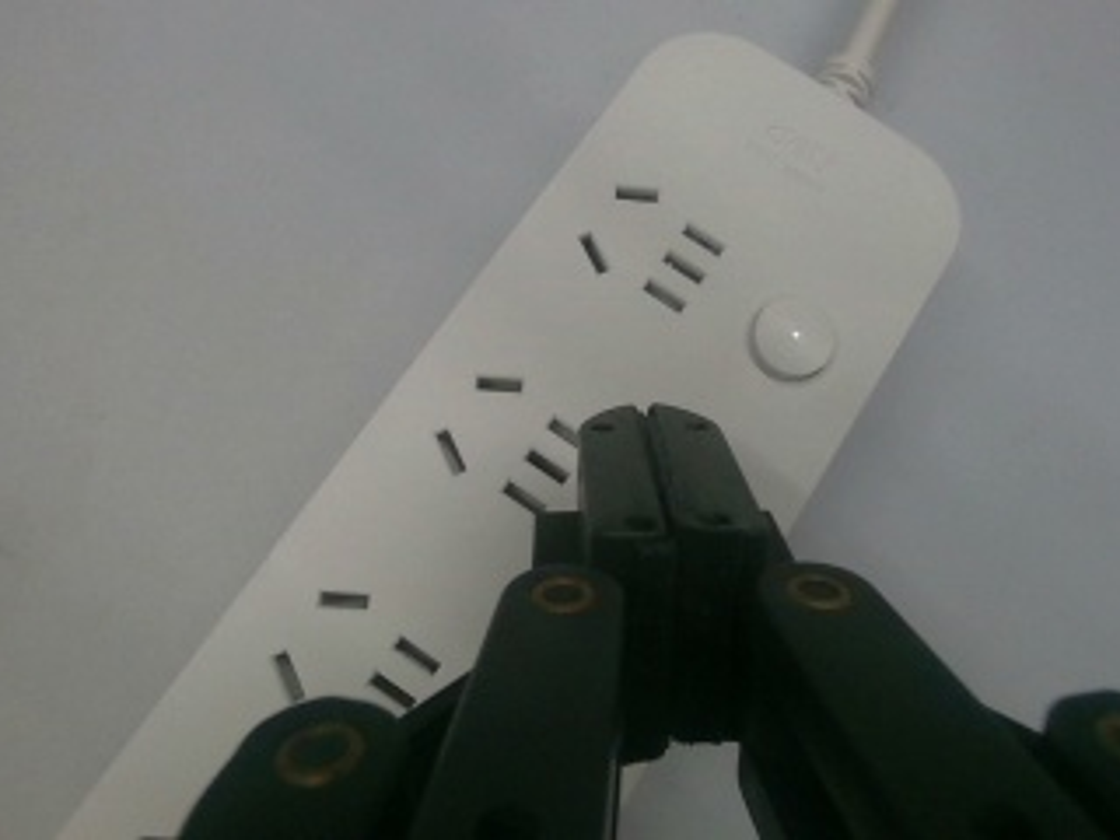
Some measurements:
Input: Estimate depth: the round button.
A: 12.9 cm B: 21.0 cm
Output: A
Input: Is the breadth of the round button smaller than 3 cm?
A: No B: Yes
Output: B
